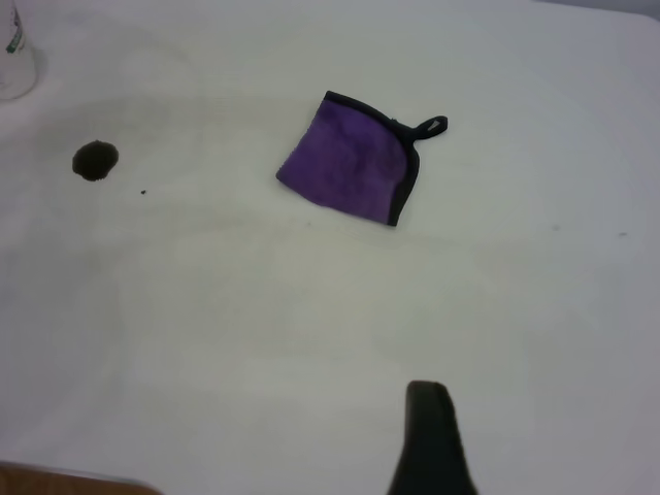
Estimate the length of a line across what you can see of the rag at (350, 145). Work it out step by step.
Actual size ≈ 11.4 cm
Opposite edges: (310, 124), (416, 179)
Size in the image = √((416 − 310)² + (179 − 124)²) = 119 px
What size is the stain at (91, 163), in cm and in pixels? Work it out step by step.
Actual size ≈ 4.1 cm
Opposite edges: (81, 176), (108, 143)
Size in the image = √((108 − 81)² + (176 − 143)²) = 43 px
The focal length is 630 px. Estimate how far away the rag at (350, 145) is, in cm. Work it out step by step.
Distance from the camera = focal length × actual size ÷ size in the image = 630 × 11.4 ÷ 119 = 60.4 cm
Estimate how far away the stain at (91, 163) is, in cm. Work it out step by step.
Distance from the camera = focal length × actual size ÷ size in the image = 630 × 4.1 ÷ 43 = 60.1 cm
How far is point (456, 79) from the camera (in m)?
0.65
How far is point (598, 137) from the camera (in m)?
0.62
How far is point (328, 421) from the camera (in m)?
0.47
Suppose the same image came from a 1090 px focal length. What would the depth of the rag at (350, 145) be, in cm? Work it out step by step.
Distance from the camera = focal length × actual size ÷ size in the image = 1090 × 11.4 ÷ 119 = 104.4 cm
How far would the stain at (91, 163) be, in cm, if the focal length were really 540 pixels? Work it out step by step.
Distance from the camera = focal length × actual size ÷ size in the image = 540 × 4.1 ÷ 43 = 51.5 cm
